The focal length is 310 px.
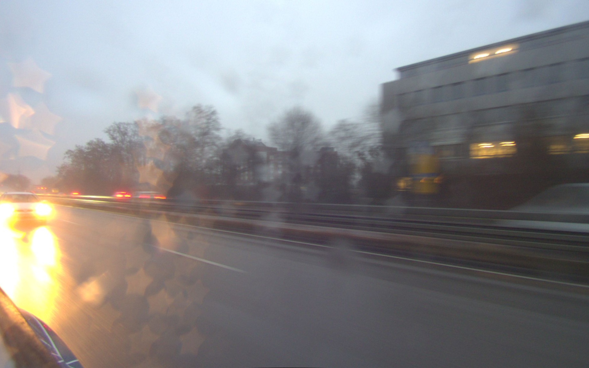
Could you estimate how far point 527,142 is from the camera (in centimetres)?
2153

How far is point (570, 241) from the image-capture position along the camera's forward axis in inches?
237

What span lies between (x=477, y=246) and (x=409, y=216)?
1.81m

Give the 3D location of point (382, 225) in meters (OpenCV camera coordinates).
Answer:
(2.62, 1.17, 8.71)

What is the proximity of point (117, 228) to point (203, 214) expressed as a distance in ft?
12.2

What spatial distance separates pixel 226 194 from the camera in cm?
4314

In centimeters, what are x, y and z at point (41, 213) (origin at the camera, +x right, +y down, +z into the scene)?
(-1258, 150, 1554)

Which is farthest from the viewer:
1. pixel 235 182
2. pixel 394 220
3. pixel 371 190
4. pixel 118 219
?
pixel 235 182

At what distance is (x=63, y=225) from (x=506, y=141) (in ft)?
95.4

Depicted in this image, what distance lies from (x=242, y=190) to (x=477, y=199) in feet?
89.7

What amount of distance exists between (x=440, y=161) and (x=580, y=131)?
8.96 metres

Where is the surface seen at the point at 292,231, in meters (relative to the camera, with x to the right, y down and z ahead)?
(0.12, 1.90, 12.38)

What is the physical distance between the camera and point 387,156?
1189 inches

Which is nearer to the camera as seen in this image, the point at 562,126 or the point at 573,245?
the point at 573,245

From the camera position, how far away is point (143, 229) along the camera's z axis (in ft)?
40.6

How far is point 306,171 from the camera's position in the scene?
34.6m

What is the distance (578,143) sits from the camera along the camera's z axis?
1992 centimetres

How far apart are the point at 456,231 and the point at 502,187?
64.3 feet

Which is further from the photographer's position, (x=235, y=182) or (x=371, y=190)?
(x=235, y=182)

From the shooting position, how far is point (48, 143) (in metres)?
3.64

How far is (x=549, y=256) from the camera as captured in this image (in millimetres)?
6775

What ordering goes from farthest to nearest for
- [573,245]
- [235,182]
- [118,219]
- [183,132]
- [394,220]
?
[183,132], [235,182], [118,219], [394,220], [573,245]
